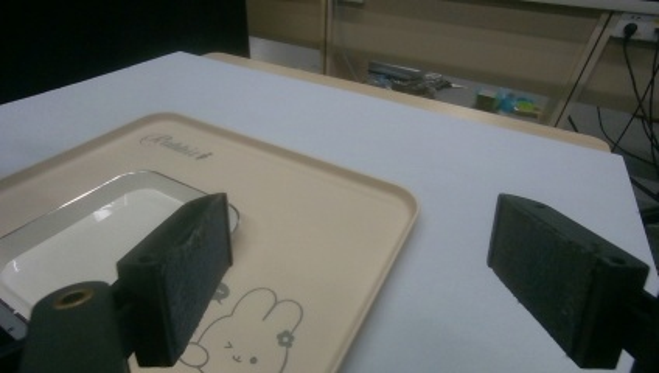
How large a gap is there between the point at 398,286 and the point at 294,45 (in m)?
1.346

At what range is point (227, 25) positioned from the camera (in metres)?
1.134

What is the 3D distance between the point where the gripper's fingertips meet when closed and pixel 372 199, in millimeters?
222

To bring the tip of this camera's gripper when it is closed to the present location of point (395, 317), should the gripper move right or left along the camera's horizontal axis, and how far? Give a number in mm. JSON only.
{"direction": "right", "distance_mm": 39}

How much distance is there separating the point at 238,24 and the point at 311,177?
104.4cm

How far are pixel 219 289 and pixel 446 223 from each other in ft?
0.670

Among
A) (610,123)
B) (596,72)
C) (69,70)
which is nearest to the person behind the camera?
(69,70)

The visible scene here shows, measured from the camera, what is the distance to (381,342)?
0.225 meters

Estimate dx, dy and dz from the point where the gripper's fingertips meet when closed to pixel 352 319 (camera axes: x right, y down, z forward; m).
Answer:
(0.008, 0.084, 0.124)

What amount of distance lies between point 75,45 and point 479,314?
3.127ft

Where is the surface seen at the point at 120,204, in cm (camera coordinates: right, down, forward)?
(-20.3, 1.7, 32.8)

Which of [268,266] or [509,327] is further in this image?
[268,266]

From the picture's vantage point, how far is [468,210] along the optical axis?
1.063 ft

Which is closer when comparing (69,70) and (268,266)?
(268,266)

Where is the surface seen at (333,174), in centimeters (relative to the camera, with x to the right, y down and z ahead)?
(0.6, -1.3, 36.2)

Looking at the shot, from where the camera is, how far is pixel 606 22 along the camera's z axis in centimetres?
95.8

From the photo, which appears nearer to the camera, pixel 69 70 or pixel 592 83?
pixel 69 70

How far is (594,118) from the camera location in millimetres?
1238

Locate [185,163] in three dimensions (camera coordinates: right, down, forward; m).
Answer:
(-0.161, -0.026, 0.380)

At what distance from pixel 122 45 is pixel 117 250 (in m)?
0.775

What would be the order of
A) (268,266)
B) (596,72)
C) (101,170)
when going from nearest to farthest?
(268,266) → (101,170) → (596,72)

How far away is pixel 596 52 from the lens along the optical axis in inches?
39.86

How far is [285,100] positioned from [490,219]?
33.3cm

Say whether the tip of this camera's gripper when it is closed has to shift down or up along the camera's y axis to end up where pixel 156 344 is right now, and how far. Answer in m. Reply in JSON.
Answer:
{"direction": "down", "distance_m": 0.023}

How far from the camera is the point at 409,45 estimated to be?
48.38 inches

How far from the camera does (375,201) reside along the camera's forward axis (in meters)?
0.330

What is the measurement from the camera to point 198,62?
632mm
